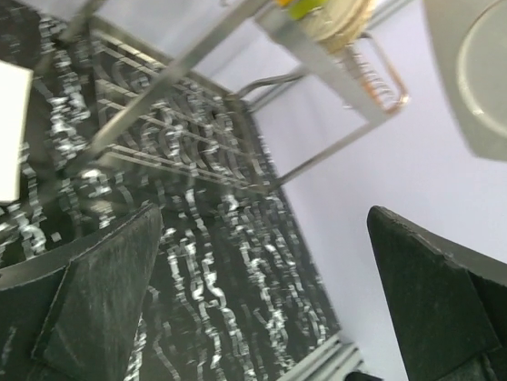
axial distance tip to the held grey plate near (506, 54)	224 millimeters.
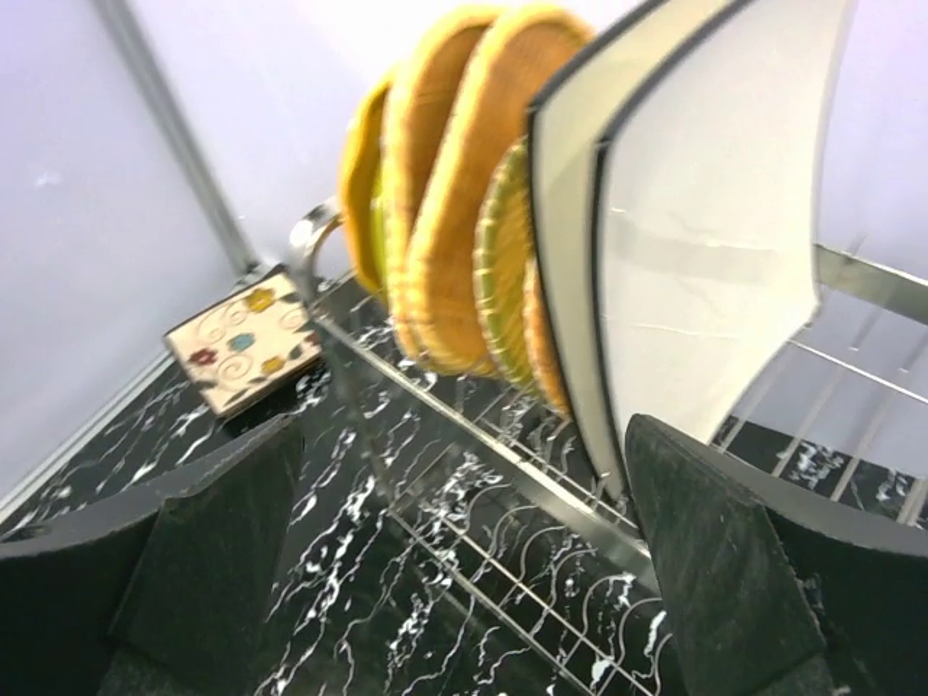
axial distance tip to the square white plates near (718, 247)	122 millimeters.
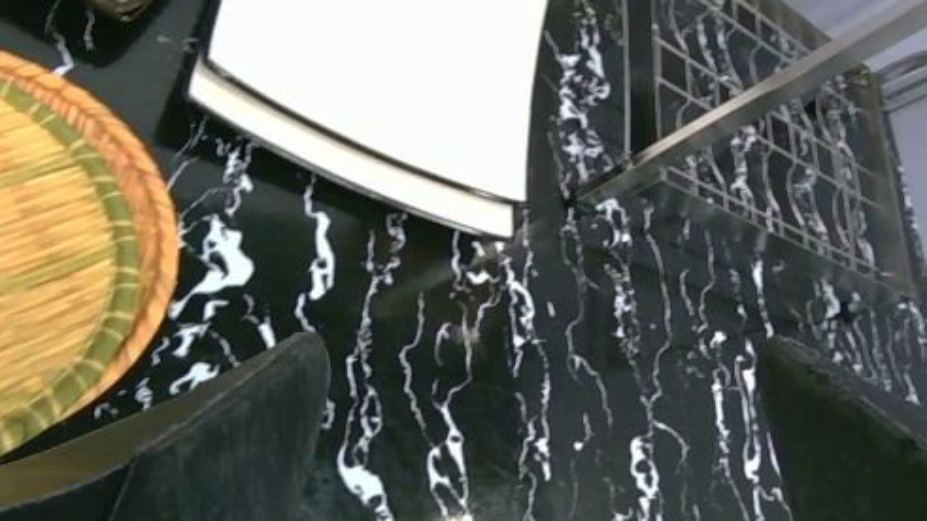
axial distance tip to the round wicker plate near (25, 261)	114 millimeters.
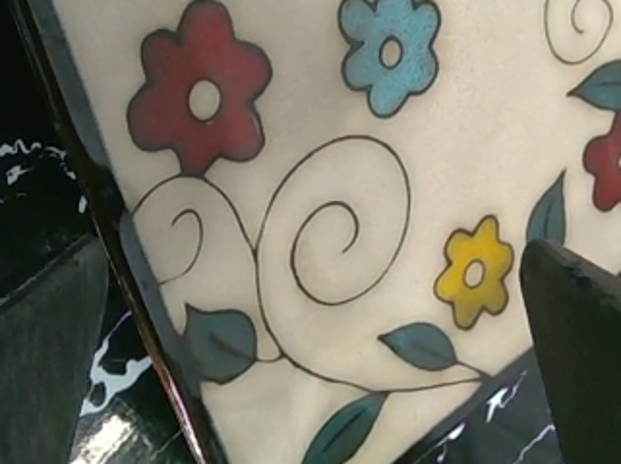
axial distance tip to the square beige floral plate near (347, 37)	64 millimeters.
